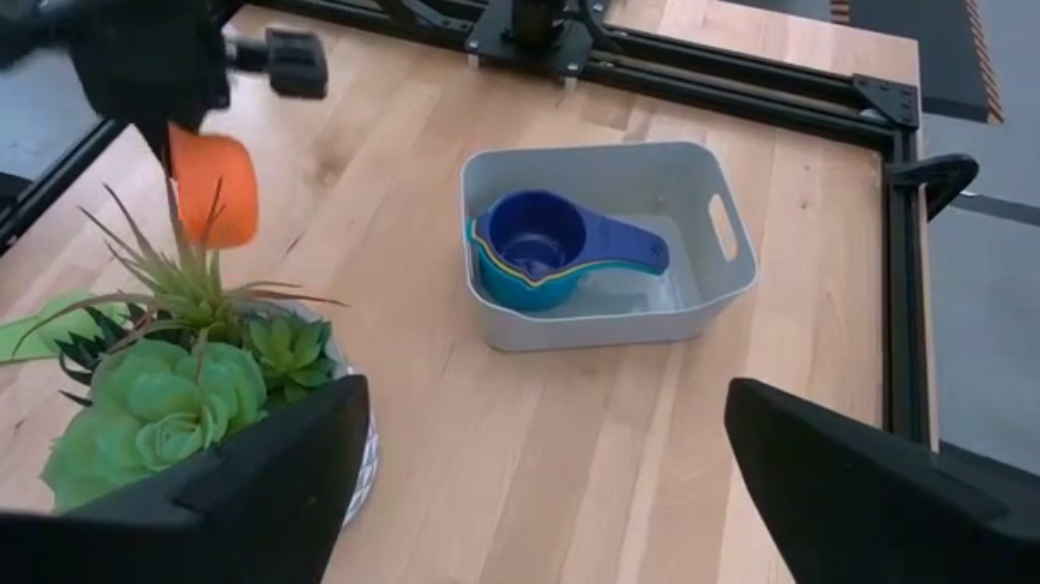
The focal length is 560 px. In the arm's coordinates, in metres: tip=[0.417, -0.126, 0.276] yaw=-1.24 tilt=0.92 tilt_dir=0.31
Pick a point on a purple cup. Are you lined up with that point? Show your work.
Purple cup: at (543, 232)
Where the gripper would land if lowered vertically: (496, 574)
Gap right in the image ≈ 0.037 m
Gap up in the image ≈ 0.244 m
Image right, in the arm's axes = (cos(yaw), sin(yaw)) = (cos(-1.24), sin(-1.24)) = (0.325, -0.946)
Image up, in the arm's axes = (-sin(yaw), cos(yaw)) = (0.946, 0.325)
Move = gap right × image right + gap up × image up = 0.037 × (0.325, -0.946) + 0.244 × (0.946, 0.325) = (0.243, 0.044) m
Target = tip + move = (0.417, -0.126) + (0.243, 0.044) = (0.660, -0.082) m
Length of the move = √(0.243² + 0.044²) = 0.247 m
Lined up (within 0.02 m)? 0.247 ≥ 0.02, so no
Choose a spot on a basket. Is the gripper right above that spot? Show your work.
Basket: at (698, 189)
Where the gripper would land if lowered vertically: (496, 574)
Gap right in the image ≈ 0.163 m
Gap up in the image ≈ 0.279 m
Image right, in the arm's axes = (cos(yaw), sin(yaw)) = (cos(-1.24), sin(-1.24)) = (0.325, -0.946)
Image up, in the arm's axes = (-sin(yaw), cos(yaw)) = (0.946, 0.325)
Move = gap right × image right + gap up × image up = 0.163 × (0.325, -0.946) + 0.279 × (0.946, 0.325) = (0.317, -0.064) m
Target = tip + move = (0.417, -0.126) + (0.317, -0.064) = (0.734, -0.190) m
Length of the move = √(0.317² + (-0.064)²) = 0.323 m
Lined up (within 0.02 m)? 0.323 ≥ 0.02, so no
